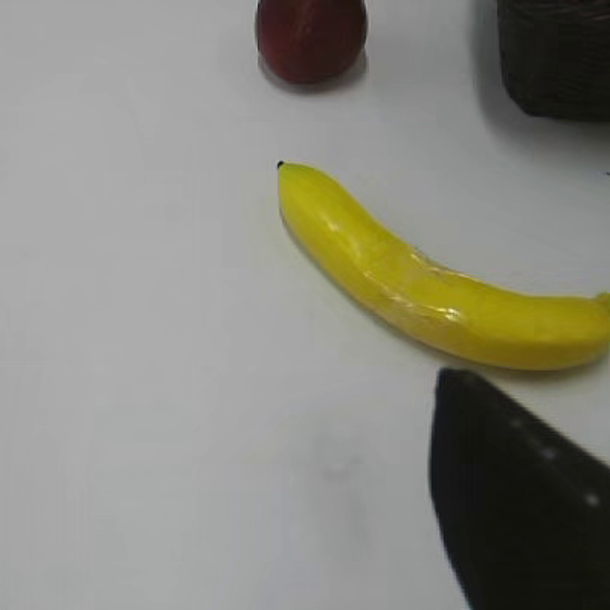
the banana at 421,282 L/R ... Right.
